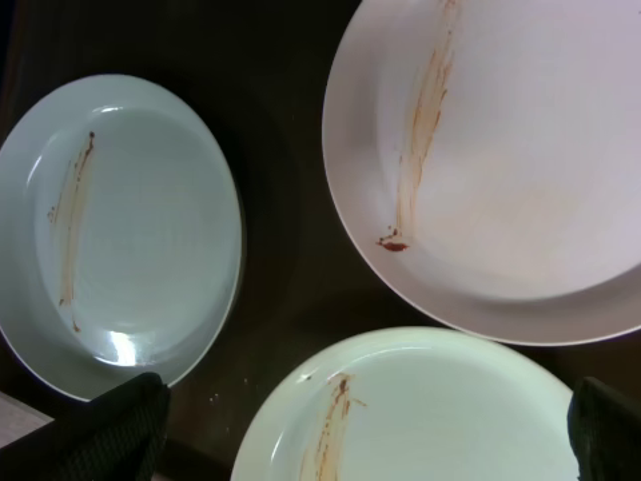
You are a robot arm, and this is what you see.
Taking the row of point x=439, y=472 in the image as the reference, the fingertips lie above it.
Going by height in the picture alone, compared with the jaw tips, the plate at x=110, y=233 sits higher.
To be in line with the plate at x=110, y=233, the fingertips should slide 16.2 centimeters to the left.
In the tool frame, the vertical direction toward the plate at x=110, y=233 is down.
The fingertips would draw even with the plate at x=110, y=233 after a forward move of 17.4 centimeters.
